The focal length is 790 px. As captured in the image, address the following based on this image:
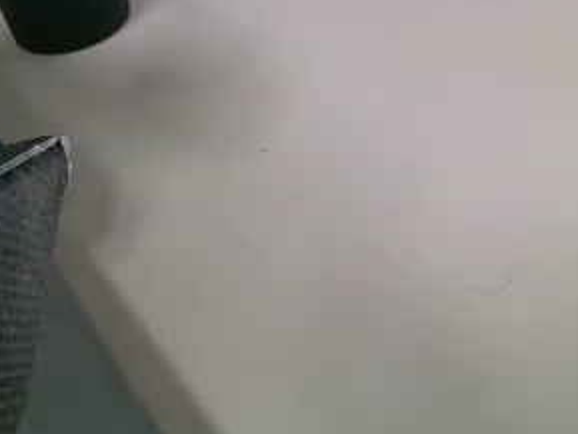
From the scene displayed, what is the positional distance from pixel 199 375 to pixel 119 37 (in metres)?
0.204

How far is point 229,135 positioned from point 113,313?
0.088 metres

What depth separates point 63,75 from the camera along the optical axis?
35.7 centimetres

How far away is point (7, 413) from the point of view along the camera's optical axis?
79mm

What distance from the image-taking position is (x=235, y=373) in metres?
0.227

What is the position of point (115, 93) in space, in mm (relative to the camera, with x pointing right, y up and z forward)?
(-76, 54, 341)

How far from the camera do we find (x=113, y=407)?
0.192 m

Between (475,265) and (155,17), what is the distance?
0.223 metres

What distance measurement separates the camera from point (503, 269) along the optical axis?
0.230 metres

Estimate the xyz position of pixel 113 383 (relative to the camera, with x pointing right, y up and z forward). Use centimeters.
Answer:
(-4.3, -4.0, 19.7)

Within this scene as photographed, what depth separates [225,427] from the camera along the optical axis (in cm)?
21.7

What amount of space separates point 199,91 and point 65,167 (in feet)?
0.768

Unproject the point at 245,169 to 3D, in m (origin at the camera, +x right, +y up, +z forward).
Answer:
(-0.016, 0.018, 0.288)

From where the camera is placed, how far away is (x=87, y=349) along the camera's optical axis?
0.665 feet

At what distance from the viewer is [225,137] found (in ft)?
0.997

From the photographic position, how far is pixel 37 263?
0.089 metres
